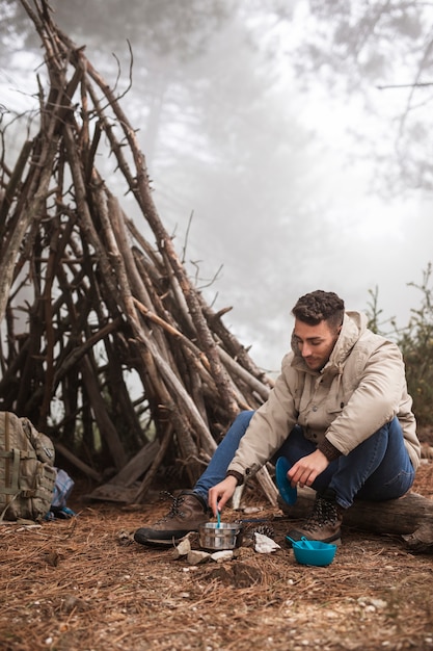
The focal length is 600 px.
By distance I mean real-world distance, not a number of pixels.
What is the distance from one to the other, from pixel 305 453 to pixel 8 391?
310cm

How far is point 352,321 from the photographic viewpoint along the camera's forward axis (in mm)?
2637

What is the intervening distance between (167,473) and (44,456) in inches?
47.3

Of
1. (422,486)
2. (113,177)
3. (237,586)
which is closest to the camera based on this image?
(237,586)

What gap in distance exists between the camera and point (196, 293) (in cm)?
430

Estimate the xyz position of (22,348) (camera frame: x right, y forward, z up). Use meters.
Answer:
(-1.54, 4.80, -0.19)

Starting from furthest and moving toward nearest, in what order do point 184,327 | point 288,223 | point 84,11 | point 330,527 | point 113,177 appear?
point 288,223 → point 113,177 → point 84,11 → point 184,327 → point 330,527

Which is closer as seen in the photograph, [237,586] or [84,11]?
[237,586]

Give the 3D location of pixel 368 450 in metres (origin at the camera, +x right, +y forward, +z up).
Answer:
(0.60, 2.39, -0.50)

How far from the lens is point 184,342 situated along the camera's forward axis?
4035 millimetres

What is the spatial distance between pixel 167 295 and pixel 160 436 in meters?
1.02

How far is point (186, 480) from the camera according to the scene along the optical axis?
422 centimetres

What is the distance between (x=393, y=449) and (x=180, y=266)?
2226mm

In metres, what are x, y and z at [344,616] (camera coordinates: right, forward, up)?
(0.37, 1.76, -0.85)

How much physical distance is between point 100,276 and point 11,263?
971 mm

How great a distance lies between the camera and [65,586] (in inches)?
82.7

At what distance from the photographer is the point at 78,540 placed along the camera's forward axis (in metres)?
2.85

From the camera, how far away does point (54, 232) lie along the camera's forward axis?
15.0 ft

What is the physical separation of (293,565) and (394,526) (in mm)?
612

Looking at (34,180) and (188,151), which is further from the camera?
(188,151)

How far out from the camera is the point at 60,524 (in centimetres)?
324

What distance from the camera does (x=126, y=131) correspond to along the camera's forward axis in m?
4.37

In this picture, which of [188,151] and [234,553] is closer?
[234,553]
